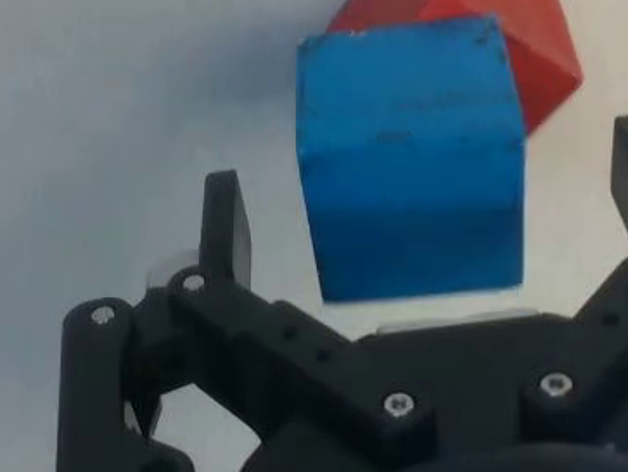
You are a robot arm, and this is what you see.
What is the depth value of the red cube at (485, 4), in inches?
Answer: It's roughly 10.6 inches from the lens.
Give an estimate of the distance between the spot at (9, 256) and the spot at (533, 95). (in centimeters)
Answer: Looks like 20.0 centimeters.
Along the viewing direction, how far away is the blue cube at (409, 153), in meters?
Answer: I'd say 0.229 meters.
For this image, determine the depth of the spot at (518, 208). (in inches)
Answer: Somewhere near 9.3 inches.
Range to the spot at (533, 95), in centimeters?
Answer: Estimated at 27.8 centimeters.
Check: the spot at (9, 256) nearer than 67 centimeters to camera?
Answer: Yes.
